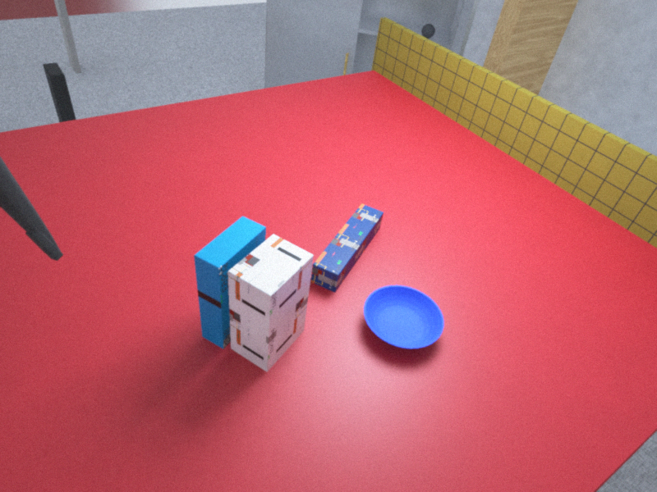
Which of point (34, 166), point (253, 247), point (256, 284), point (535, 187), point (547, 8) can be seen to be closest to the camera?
point (256, 284)

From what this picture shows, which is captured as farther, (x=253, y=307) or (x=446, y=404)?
(x=446, y=404)

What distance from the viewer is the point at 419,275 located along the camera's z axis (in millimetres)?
823

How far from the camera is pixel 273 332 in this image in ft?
1.971

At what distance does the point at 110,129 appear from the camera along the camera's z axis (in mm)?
1059

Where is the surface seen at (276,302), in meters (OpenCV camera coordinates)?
(-0.062, 0.068, 0.568)

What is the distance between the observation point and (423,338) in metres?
0.710

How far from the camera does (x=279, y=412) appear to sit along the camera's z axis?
1.988ft

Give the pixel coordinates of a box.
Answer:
[217,275]

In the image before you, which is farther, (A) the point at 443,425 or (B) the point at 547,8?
(B) the point at 547,8

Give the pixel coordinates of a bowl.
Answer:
(403, 316)

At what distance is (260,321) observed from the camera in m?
0.585

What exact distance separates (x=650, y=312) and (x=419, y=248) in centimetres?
40.4

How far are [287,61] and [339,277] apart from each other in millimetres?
1676

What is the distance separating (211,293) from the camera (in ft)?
1.965

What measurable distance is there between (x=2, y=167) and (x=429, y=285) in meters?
0.637

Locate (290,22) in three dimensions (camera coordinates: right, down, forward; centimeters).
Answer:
(-16.4, -96.2, 205.0)

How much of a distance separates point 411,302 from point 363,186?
0.334 meters

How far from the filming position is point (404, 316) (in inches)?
29.24
